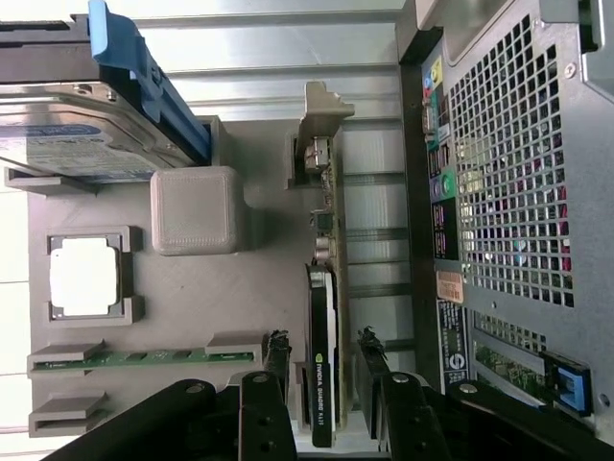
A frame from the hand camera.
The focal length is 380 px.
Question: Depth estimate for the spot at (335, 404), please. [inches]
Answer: 7.4

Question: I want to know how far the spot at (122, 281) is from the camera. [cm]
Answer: 24.7

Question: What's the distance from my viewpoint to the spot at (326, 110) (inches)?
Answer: 5.7

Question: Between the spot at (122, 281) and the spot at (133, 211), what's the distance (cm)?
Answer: 4.8

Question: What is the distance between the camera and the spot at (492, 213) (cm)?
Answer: 17.7

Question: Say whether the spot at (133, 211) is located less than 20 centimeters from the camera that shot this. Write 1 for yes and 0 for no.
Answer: 0

